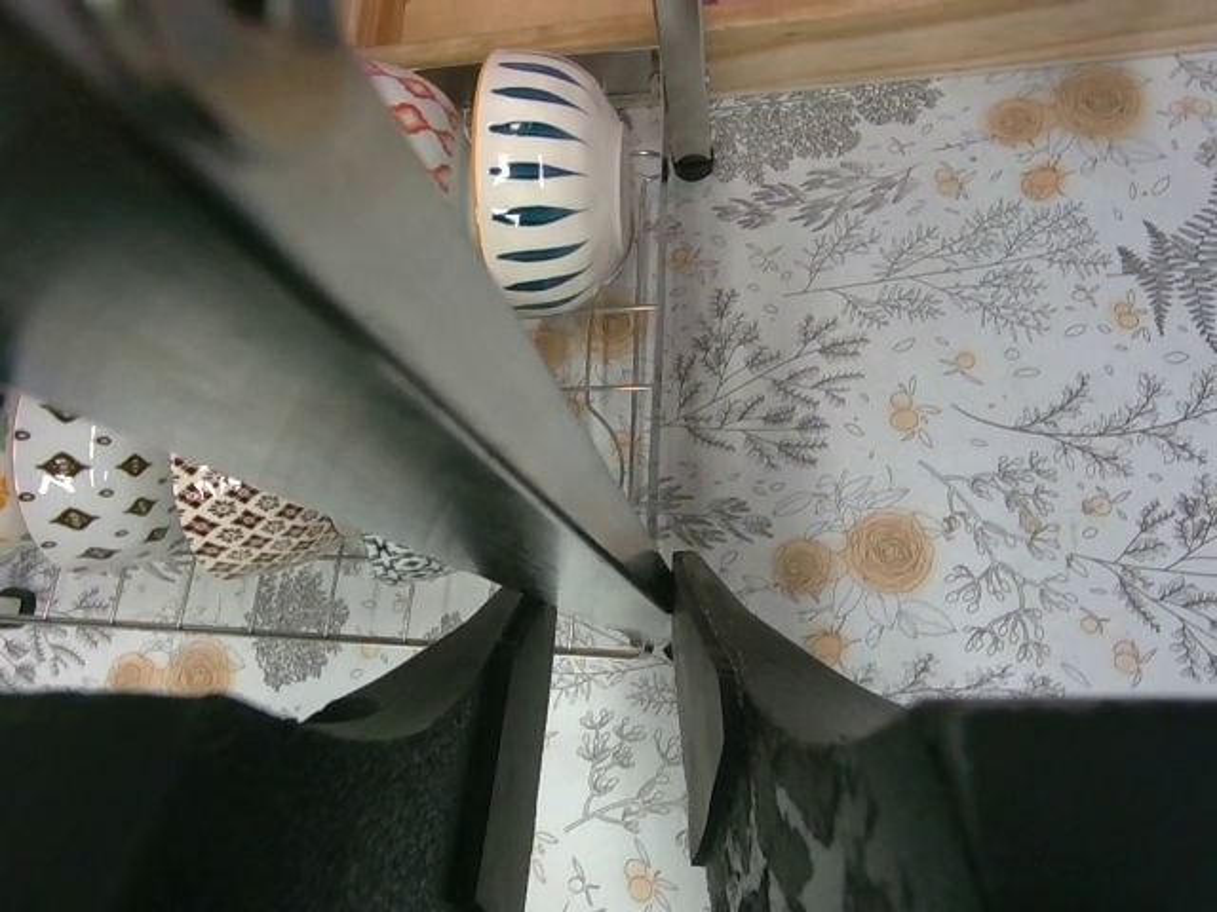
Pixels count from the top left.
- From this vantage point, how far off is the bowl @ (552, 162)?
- 275 mm
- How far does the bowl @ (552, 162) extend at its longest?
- 98 mm
